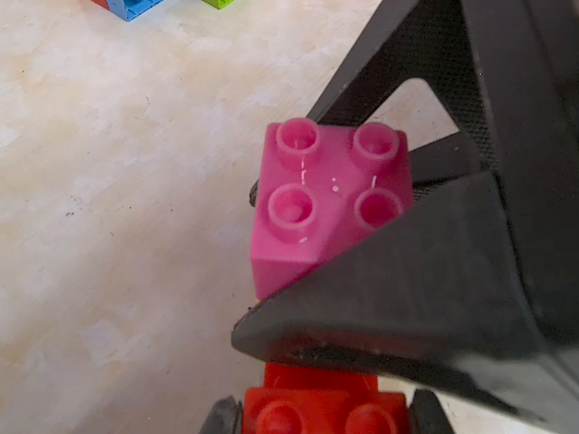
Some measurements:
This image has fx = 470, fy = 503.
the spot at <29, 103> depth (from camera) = 26.3cm
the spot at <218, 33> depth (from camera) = 29.5cm
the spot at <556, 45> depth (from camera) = 5.7cm
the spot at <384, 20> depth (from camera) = 9.1cm
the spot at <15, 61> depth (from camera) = 28.0cm
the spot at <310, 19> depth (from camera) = 30.4cm
